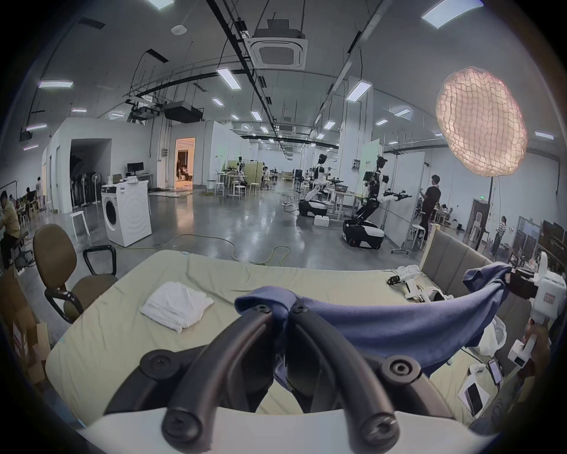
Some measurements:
- Can you tell me which is farther away, the spot at pixel <287, 286> or the spot at pixel <273, 113>?
- The spot at pixel <273, 113>.
- what is distance of the spot at pixel <419, 285> to the camera
- 0.84 m.
- nearer the camera? the spot at pixel <231, 235> or the spot at pixel <312, 162>
- The spot at pixel <231, 235>.
- Compare the spot at pixel <173, 153> with the spot at pixel <404, 261>: which one is closer to the camera?
- The spot at pixel <404, 261>.
- How far does the spot at pixel <273, 113> sit from the spot at pixel <312, 162>?
- 3.07 m.
